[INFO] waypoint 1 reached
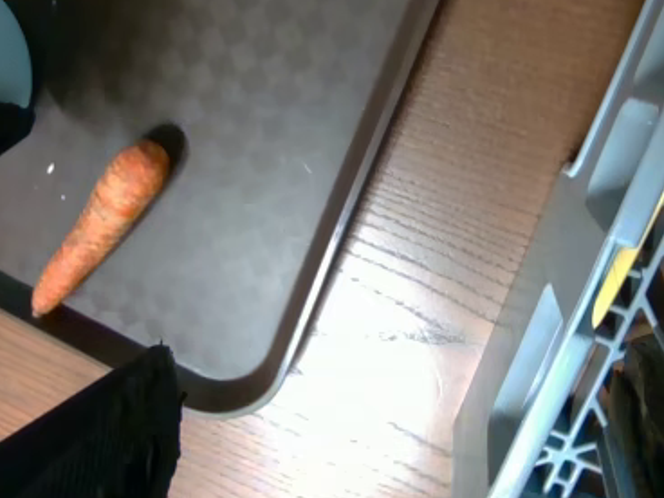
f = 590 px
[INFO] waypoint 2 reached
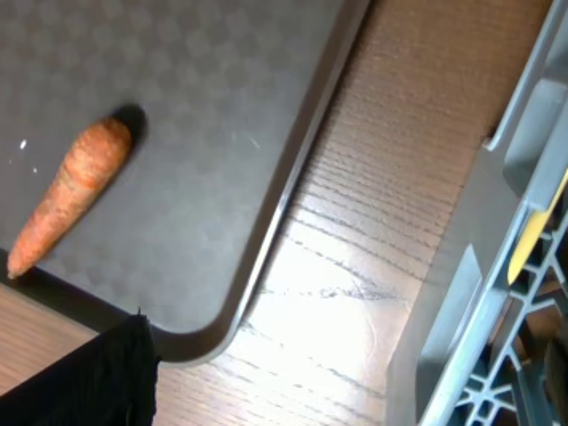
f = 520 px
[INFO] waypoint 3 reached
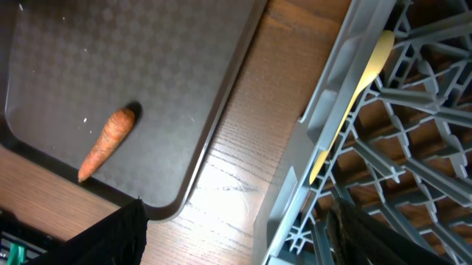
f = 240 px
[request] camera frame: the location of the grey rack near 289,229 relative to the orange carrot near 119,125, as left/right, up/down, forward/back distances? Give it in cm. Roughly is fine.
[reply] right 17, then down 8, then back 9
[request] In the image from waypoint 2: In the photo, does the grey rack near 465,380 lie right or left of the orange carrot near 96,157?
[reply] right
